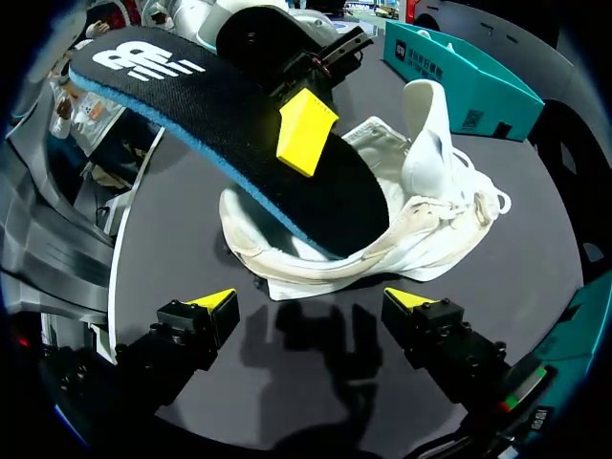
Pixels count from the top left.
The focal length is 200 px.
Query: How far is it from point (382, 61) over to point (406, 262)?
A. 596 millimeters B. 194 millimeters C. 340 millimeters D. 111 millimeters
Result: A
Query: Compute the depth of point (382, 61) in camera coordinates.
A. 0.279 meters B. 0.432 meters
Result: B
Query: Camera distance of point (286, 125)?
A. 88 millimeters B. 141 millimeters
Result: A
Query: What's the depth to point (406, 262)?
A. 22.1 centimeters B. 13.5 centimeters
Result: B
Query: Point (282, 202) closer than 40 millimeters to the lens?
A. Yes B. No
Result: B
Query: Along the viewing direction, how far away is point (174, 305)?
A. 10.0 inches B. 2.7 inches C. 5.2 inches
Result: B
